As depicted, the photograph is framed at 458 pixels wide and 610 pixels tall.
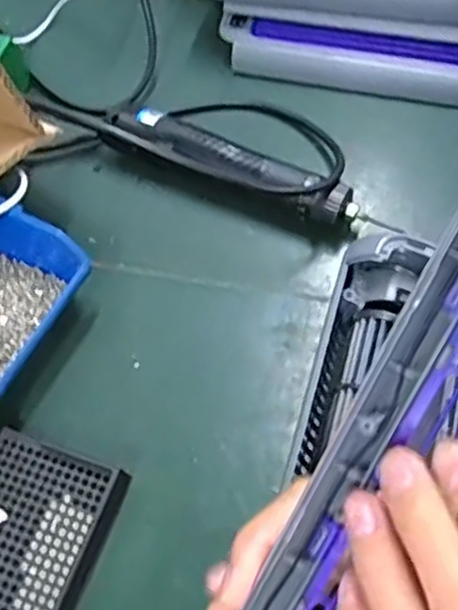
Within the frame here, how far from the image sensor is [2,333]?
0.485m

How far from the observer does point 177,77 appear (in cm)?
60.0

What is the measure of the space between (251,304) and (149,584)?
0.186 m

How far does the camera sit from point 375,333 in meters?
0.398

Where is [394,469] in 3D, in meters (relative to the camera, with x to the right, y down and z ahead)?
(0.053, 0.052, 0.225)

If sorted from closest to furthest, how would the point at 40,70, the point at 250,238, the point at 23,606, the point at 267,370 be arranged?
the point at 23,606 → the point at 267,370 → the point at 250,238 → the point at 40,70

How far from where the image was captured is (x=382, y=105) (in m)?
0.568

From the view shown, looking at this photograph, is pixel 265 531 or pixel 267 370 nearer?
pixel 265 531

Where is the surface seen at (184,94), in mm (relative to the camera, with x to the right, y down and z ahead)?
(-37, -183, 604)

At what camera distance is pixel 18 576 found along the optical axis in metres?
0.412

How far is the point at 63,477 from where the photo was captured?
433 mm

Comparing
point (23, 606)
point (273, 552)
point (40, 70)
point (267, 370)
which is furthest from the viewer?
point (40, 70)

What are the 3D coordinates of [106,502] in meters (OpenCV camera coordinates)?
(-0.071, 0.115, 0.423)

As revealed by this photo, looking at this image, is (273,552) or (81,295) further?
(81,295)

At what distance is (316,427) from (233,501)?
6.9 cm

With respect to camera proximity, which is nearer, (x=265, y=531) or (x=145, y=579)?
(x=265, y=531)

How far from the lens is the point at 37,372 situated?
18.94 inches

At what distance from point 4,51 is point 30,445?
31.5cm

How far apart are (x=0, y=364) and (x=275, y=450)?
19.1 cm

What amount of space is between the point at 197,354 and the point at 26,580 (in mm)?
165

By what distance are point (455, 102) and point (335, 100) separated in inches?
3.81

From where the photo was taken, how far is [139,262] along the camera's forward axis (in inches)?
20.12

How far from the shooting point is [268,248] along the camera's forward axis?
0.509 m
